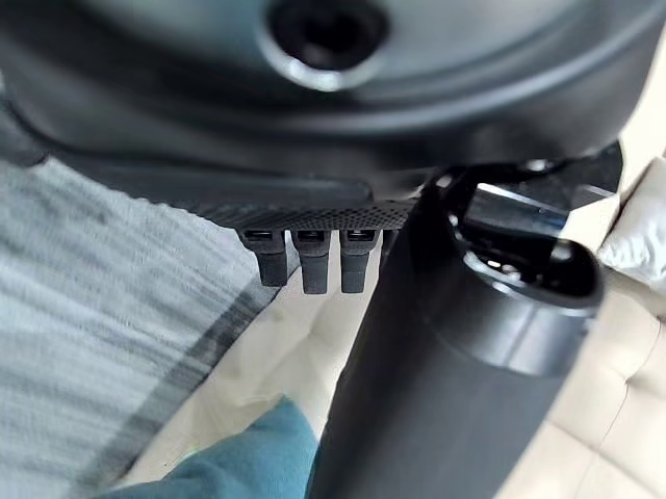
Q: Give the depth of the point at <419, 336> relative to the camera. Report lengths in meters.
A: Approximately 0.061 m.
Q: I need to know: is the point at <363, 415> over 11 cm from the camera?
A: No.
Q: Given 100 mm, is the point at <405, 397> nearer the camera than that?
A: Yes.
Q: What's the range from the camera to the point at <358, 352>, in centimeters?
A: Approximately 7.9 cm.
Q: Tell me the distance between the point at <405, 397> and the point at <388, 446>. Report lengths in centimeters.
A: Approximately 1.3 cm.
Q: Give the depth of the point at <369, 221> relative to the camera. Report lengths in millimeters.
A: Approximately 98 mm.
